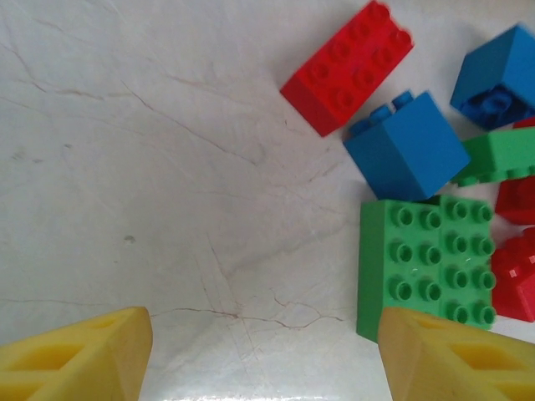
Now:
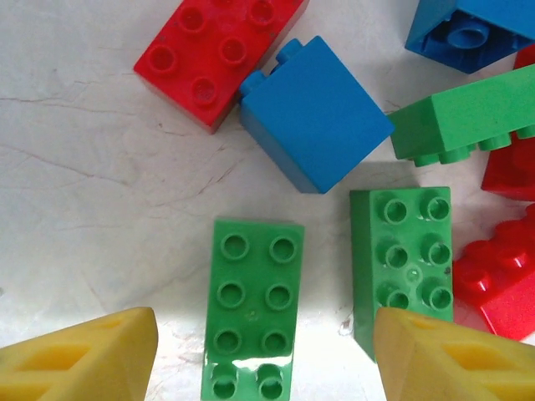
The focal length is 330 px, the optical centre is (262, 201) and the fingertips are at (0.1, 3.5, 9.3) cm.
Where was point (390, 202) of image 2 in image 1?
[458, 203]
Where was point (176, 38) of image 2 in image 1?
[329, 60]
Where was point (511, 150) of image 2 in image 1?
[517, 184]
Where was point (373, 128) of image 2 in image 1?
[458, 154]
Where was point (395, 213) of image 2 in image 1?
[461, 211]
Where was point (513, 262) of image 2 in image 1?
[529, 260]
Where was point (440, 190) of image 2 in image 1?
[484, 201]
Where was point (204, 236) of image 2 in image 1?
[308, 216]
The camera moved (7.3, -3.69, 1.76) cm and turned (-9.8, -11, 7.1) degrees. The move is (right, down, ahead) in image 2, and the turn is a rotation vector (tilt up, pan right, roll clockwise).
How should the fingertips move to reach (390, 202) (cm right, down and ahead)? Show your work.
Same point in image 1: (458, 203)
Lens distortion: small
Corrected for the turn = (458, 203) rotated by (9.8, 11, -7.1) degrees = (557, 109)
Disparity in x = 557 - 390 = 167 px
Pixels from centre = 557 - 262 = 295 px
Depth = (focal length * move right - pixels from centre * move ahead) / disparity = (330 * 7.3 - 295 * 1.76) / 167 = (2409 - 519.2) / 167 = 1889.8 / 167 = 11.3 cm
Right of the camera = (x - centre x) * depth / focal length = (390 - 262) * 11.3 / 330 = 4.4 cm
Down from the camera = (y - centre y) * depth / focal length = (202 - 201) * 11.3 / 330 = 0.0 cm
From the fingertips = (right, down, depth) - fingertips = (4.4, 0.0, 11.3) - (0.1, 3.5, 9.3) = (4.3, -3.5, 2.0) cm
Between the fingers? no
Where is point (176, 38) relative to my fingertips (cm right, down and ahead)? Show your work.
Same point in image 1: (329, 60)
Lens distortion: small
Corrected for the turn = (329, 60) rotated by (9.8, 11, -7.1) degrees = (384, -37)
Disparity in x = 384 - 176 = 208 px
Pixels from centre = 384 - 262 = 122 px
Depth = (focal length * move right - pixels from centre * move ahead) / disparity = (330 * 7.3 - 122 * 1.76) / 208 = (2409 - 214.72) / 208 = 2194.28 / 208 = 10.5 cm
Right of the camera = (x - centre x) * depth / focal length = (176 - 262) * 10.5 / 330 = -2.7 cm
Down from the camera = (y - centre y) * depth / focal length = (38 - 201) * 10.5 / 330 = -5.2 cm
From the fingertips = (right, down, depth) - fingertips = (-2.7, -5.2, 10.5) - (0.1, 3.5, 9.3) = (-2.8, -8.7, 1.2) cm
Between the fingers? no
